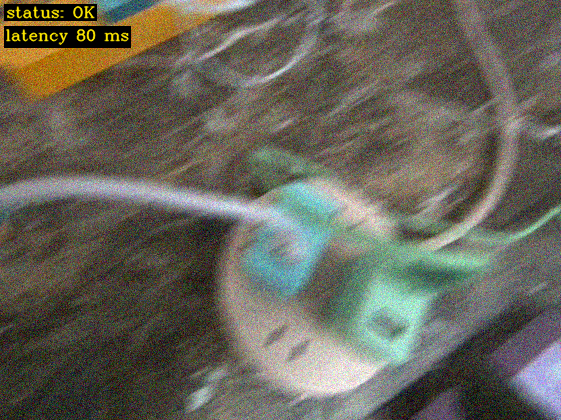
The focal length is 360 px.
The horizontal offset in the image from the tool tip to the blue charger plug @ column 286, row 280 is 0.5 centimetres to the right.
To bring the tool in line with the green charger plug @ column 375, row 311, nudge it right.
